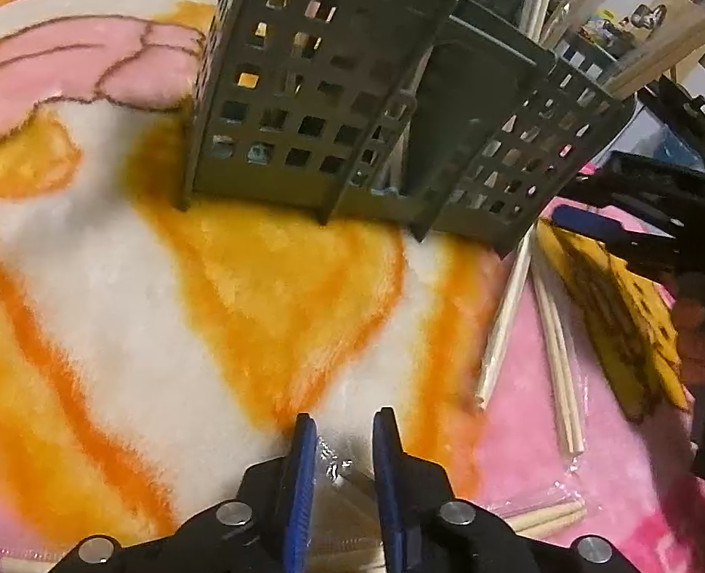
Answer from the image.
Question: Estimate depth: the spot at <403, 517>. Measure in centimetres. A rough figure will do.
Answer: 8 cm.

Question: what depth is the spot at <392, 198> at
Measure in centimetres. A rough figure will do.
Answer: 19 cm.

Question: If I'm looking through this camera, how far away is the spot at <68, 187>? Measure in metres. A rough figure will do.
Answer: 0.14 m.

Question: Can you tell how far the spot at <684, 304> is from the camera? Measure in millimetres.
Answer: 197 mm.

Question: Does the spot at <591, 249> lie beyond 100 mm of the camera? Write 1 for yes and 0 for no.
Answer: 1

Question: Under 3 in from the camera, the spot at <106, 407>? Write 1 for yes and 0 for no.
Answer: 0

